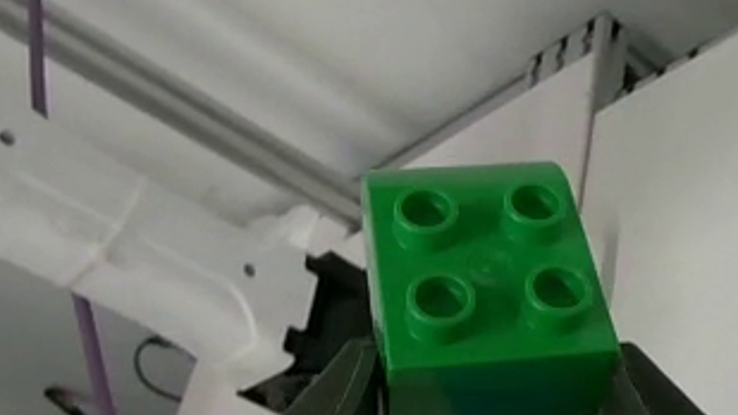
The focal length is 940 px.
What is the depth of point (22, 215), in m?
0.397
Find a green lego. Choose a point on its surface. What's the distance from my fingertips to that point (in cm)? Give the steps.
Where the fingertips would meet: at (494, 362), depth ≈ 14.9 cm
Green lego: at (490, 316), depth ≈ 13.1 cm
Ahead = object depth - fingertip depth = 13.1 - 14.9 = -1.8 cm
Right of the fingertips ≈ 0.0 cm
Down from the fingertips ≈ -0.9 cm
Straight-line distance = sqrt(ahead^2 + right^2 + down^2) = sqrt((-1.8)^2 + 0.0^2 + (-0.9)^2) = 2.0 cm
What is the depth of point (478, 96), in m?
0.847
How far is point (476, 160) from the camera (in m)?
0.757
